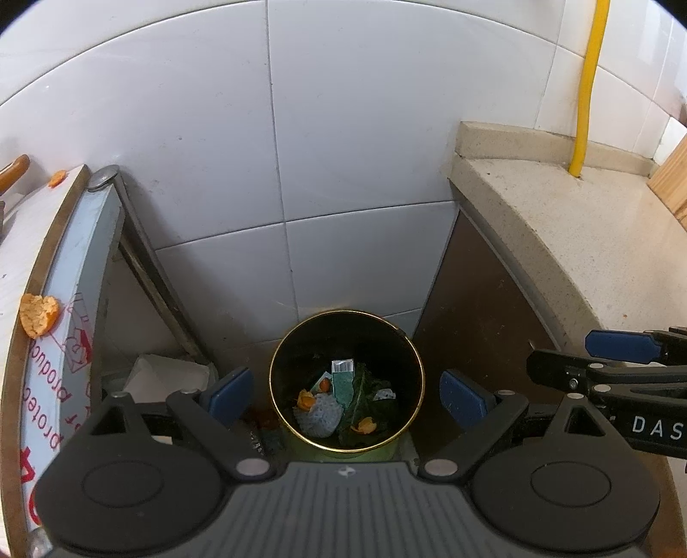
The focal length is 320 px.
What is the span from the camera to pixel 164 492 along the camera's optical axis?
46mm

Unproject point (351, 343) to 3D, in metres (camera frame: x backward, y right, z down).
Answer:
(-0.555, 0.010, 0.078)

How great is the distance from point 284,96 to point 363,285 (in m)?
0.299

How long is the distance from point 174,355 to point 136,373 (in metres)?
0.087

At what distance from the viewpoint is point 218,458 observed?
2.36 inches

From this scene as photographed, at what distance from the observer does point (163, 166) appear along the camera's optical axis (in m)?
0.252

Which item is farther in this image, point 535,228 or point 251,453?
point 535,228

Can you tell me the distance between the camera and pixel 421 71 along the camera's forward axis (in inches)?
9.62

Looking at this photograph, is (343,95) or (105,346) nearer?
(343,95)

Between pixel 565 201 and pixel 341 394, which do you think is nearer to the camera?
pixel 565 201

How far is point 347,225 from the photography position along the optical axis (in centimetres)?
38.1

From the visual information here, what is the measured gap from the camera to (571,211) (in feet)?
0.894

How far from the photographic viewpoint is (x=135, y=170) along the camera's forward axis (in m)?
0.242

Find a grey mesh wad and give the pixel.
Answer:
(321, 415)

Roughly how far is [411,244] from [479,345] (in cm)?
16.8

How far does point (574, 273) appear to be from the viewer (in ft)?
0.705

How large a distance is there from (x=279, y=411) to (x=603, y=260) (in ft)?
1.385

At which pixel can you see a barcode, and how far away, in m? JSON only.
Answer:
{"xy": [343, 366], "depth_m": 0.554}

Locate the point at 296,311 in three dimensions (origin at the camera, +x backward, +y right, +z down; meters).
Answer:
(-0.485, -0.073, 0.020)
